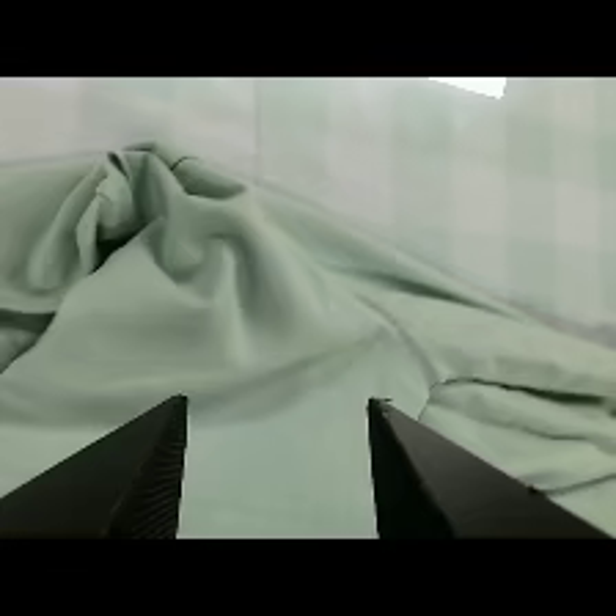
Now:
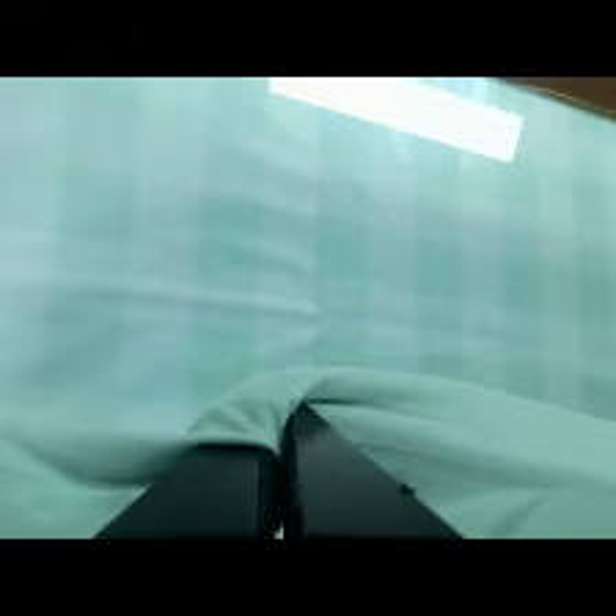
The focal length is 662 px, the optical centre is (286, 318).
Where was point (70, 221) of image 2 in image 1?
out of view
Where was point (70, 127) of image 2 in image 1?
out of view
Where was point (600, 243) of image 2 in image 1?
out of view
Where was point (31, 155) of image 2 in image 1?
out of view
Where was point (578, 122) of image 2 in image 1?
out of view
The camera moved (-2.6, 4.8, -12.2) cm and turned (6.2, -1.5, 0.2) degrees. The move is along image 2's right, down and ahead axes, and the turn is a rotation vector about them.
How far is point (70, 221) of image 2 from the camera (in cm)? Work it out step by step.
In image 1: out of view, so can't triangulate
Depth by eye ≈ 35.6 cm
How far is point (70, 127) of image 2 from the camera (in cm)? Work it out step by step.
In image 1: out of view, so can't triangulate
Depth by eye ≈ 36.5 cm
